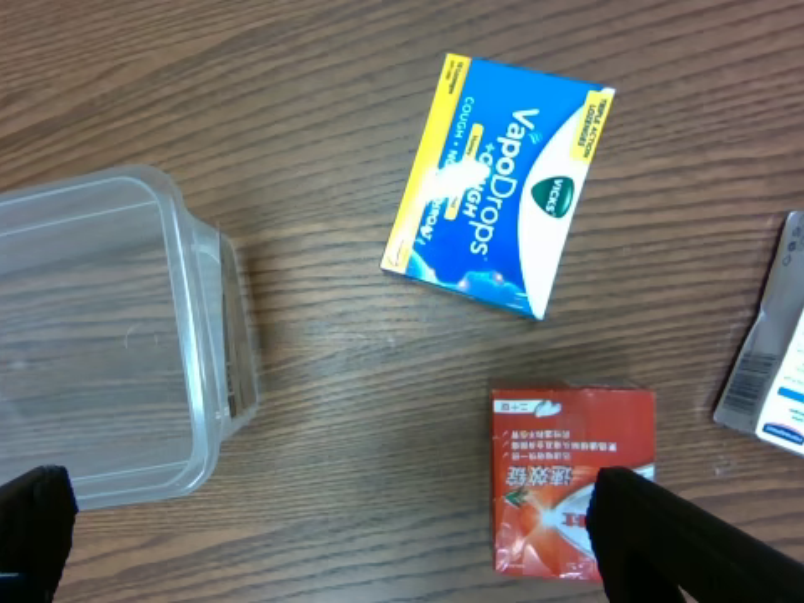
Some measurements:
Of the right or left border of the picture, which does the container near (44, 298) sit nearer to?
left
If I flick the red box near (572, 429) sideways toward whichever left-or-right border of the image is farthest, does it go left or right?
left
